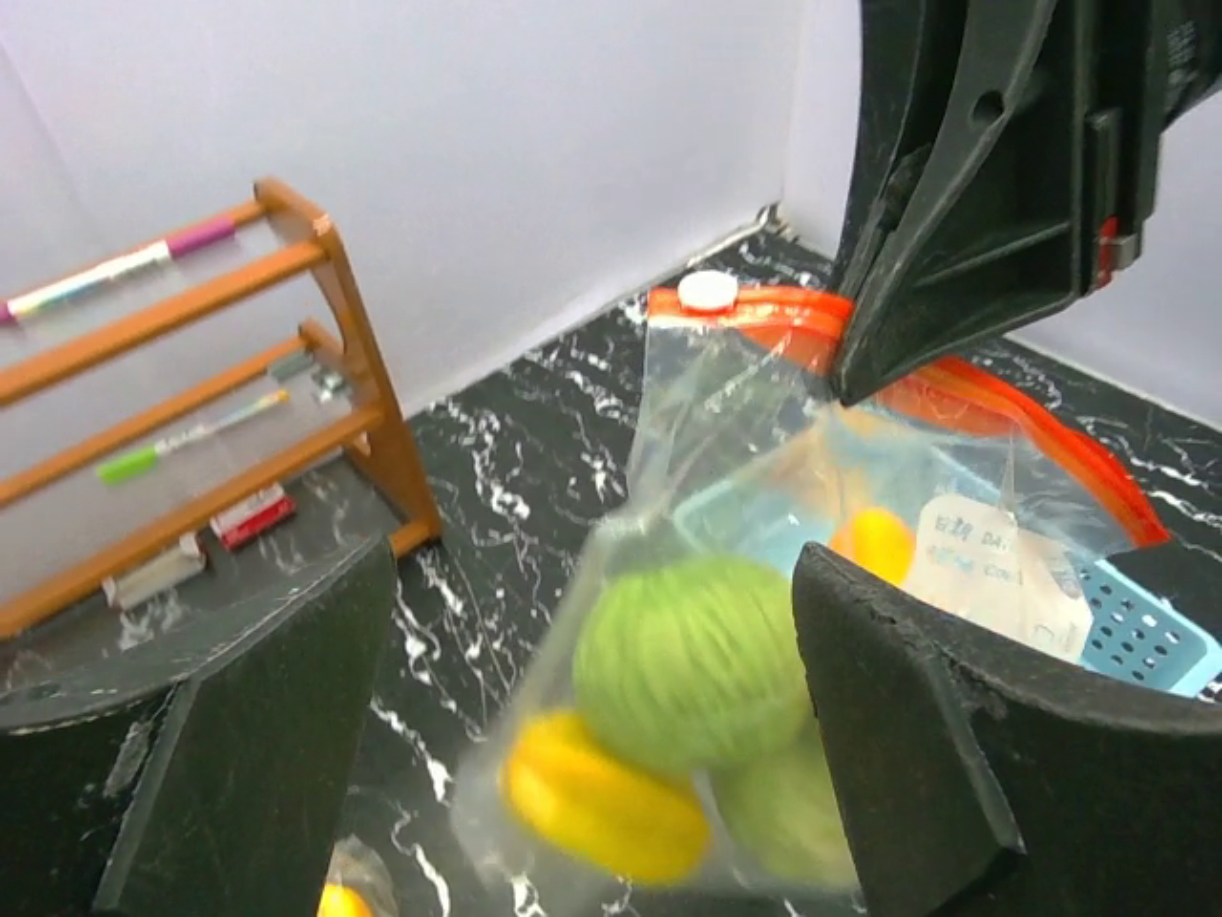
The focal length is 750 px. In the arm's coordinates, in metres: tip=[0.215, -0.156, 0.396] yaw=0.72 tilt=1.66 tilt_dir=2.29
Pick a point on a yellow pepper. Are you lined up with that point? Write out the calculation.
Yellow pepper: pixel (634, 822)
Where the gripper would land if lowered straight down: below the picture
Error right in the picture ≈ 0.005 m
Error up in the picture ≈ 0.018 m
Picture right, in the arm's axes = (cos(yaw), sin(yaw)) = (cos(0.72), sin(0.72)) = (0.752, 0.659)
Picture up, in the arm's axes = (-sin(yaw), cos(yaw)) = (-0.659, 0.752)
Move = error right * picture right + error up * picture up = 0.005 * (0.752, 0.659) + 0.018 * (-0.659, 0.752) = (-0.008, 0.017) m
New position = tip + move = (0.215, -0.156) + (-0.008, 0.017) = (0.207, -0.139) m
Length of the move = sqrt((-0.008)^2 + 0.017^2) = 0.019 m
Lined up (within 0.02 m)? 0.019 < 0.02, so yes
